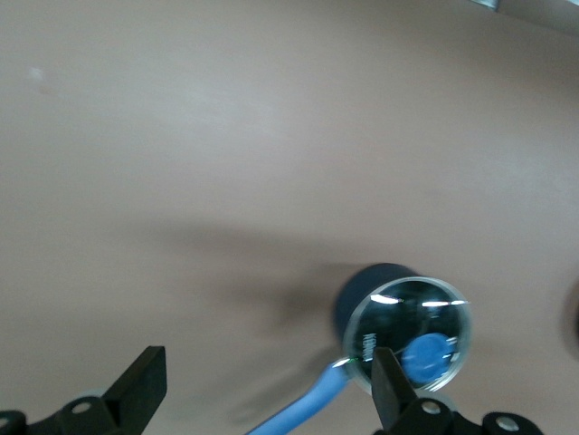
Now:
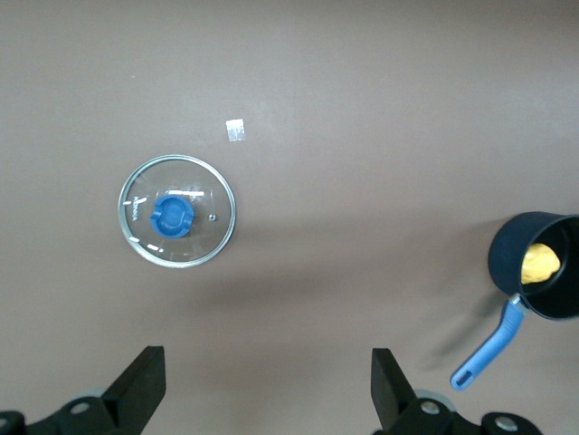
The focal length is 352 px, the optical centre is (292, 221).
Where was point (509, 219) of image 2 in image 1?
[367, 266]
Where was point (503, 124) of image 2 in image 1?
[375, 156]
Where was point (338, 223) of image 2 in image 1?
[156, 224]
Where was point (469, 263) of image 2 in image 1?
[310, 307]
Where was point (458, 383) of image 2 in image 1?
out of view
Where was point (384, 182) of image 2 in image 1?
[221, 189]
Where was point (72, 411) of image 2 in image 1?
on the gripper
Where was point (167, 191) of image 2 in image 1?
out of view
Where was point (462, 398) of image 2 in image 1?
out of view
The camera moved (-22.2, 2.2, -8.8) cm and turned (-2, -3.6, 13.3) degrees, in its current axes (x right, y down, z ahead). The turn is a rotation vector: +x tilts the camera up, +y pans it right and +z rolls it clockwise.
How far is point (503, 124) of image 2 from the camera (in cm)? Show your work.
Same point in image 1: (375, 156)
Lens distortion: small
Corrected for the turn = (375, 156) rotated by (2, 3.6, -13.3) degrees = (380, 122)
Parallax in x = 380 - 503 = -123 px
Pixels from centre = 380 - 292 = 88 px
Depth = (focal length * move right - pixels from centre * move ahead) / parallax = (352 * (-22.2) - 88 * (-8.8)) / (-123) = (-7814.4 - (-774.4)) / (-123) = -7040 / (-123) = 57.2 cm
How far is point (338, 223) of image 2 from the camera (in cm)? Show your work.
Same point in image 1: (156, 224)
Lens distortion: small
Corrected for the turn = (156, 224) rotated by (2, 3.6, -13.3) degrees = (184, 240)
Parallax in x = 184 - 338 = -154 px
Pixels from centre = 184 - 292 = -108 px
Depth = (focal length * move right - pixels from centre * move ahead) / parallax = (352 * (-22.2) - (-108) * (-8.8)) / (-154) = (-7814.4 - 950.4) / (-154) = -8764.8 / (-154) = 56.9 cm
